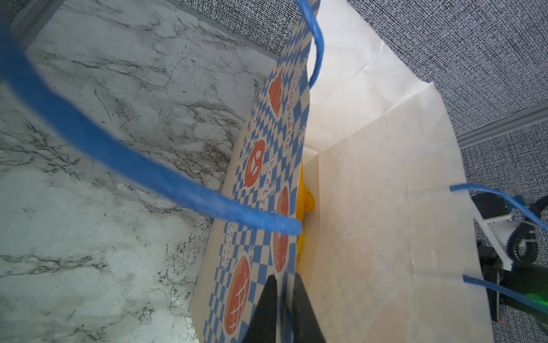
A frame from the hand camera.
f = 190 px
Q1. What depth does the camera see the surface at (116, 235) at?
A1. The surface at (116, 235) sits about 0.258 metres away.

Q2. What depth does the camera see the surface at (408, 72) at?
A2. The surface at (408, 72) sits about 0.186 metres away.

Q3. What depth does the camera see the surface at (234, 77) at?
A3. The surface at (234, 77) sits about 0.410 metres away.

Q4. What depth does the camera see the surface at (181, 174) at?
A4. The surface at (181, 174) sits about 0.313 metres away.

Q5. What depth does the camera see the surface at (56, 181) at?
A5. The surface at (56, 181) sits about 0.245 metres away.

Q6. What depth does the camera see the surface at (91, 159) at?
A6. The surface at (91, 159) sits about 0.266 metres away.

